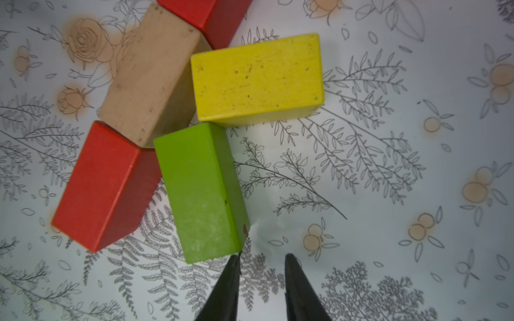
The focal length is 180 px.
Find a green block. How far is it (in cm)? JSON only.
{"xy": [200, 188], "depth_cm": 8.8}
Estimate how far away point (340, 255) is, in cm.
11.2
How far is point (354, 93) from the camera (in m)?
0.107
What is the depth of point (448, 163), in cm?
10.4
